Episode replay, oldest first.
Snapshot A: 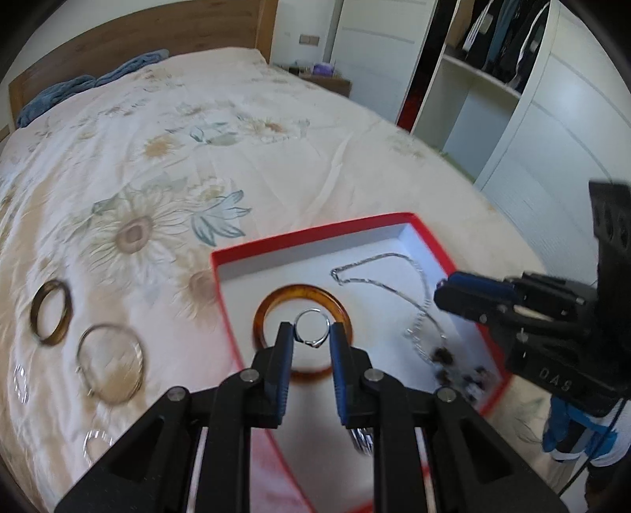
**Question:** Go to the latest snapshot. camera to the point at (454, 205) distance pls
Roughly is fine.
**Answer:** About 31 centimetres.

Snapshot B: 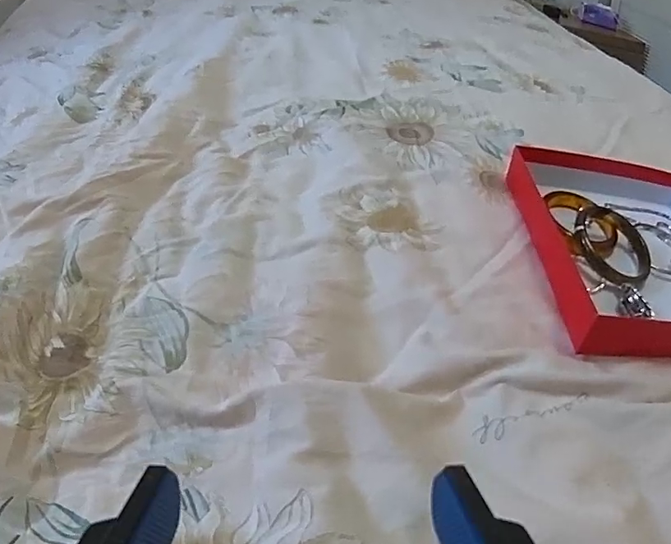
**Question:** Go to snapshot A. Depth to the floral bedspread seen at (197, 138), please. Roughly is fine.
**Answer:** About 33 centimetres.

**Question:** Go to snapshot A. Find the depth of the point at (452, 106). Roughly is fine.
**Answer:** About 114 centimetres.

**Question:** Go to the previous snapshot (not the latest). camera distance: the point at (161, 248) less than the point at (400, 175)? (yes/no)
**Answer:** Yes.

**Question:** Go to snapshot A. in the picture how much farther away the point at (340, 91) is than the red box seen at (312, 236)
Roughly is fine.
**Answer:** About 115 centimetres.

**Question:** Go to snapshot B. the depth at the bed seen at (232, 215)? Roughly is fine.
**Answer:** About 41 centimetres.

